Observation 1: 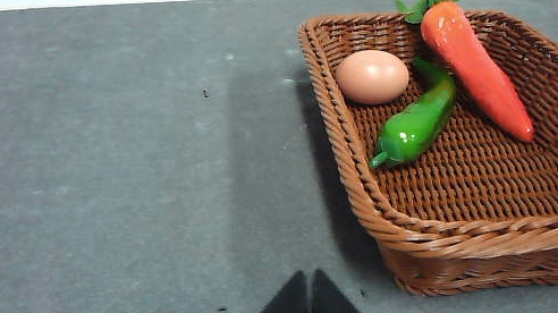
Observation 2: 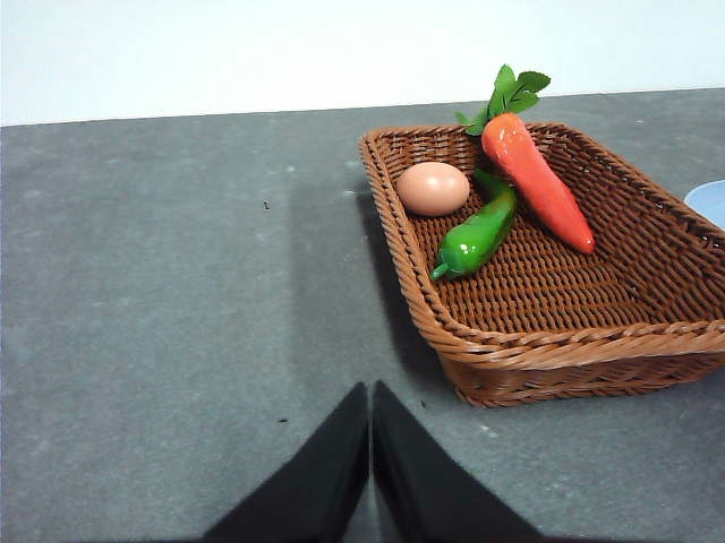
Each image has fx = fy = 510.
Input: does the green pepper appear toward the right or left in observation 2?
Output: right
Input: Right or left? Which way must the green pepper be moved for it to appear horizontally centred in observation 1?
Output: left
